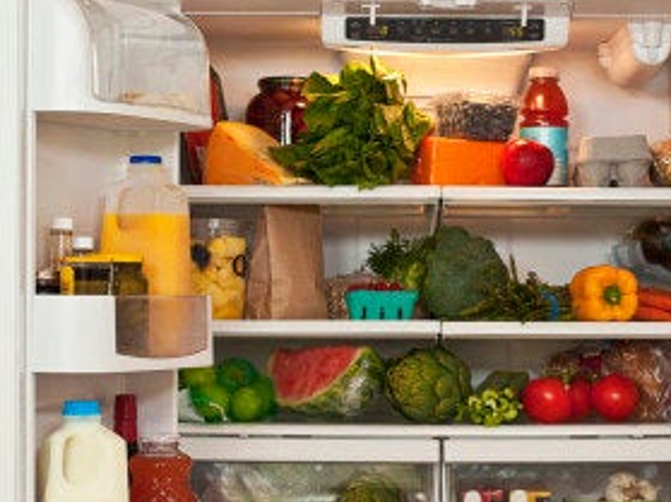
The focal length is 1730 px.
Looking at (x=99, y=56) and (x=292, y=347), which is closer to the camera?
(x=99, y=56)

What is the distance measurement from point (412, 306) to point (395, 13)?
562 mm

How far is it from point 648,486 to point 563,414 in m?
0.20

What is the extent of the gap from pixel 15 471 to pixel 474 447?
3.33 ft

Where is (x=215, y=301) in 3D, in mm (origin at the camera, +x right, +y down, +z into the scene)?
(-217, 91, 3121)

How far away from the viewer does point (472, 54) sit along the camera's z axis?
2.94m

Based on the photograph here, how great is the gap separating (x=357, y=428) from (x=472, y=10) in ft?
2.51

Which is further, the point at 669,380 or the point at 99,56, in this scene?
the point at 669,380

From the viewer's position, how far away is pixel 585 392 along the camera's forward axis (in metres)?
3.23

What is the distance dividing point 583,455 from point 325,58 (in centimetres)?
98

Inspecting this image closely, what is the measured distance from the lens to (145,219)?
103 inches

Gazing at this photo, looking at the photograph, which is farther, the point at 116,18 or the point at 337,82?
the point at 337,82

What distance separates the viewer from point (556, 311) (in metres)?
3.24

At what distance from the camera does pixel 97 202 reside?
2.76 metres

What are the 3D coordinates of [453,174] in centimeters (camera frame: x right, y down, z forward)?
(21, -14, 315)

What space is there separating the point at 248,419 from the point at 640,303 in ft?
2.50

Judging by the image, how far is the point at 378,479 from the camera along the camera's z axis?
10.2 feet

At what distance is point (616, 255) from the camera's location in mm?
3479

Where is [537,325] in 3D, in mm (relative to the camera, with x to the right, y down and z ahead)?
(362, 134, 3100)

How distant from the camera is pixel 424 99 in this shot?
3472mm

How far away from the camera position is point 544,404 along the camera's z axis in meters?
3.18
